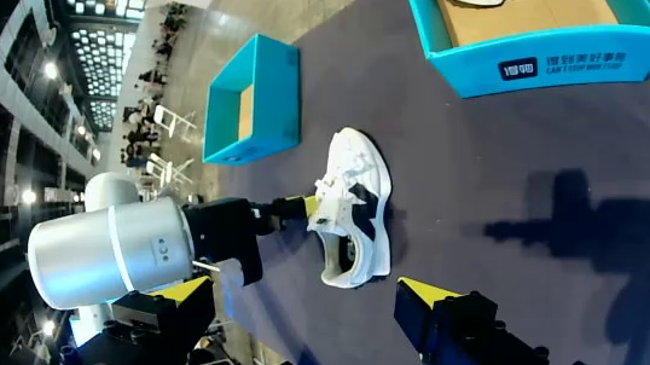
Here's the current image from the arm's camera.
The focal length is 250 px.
The length of the shoe at [354, 187] is about 28.0 cm.
The range from the camera to the shoe at [354, 187] is 42.2 cm.
The depth of the teal box at [266, 62] is 58.6 cm.
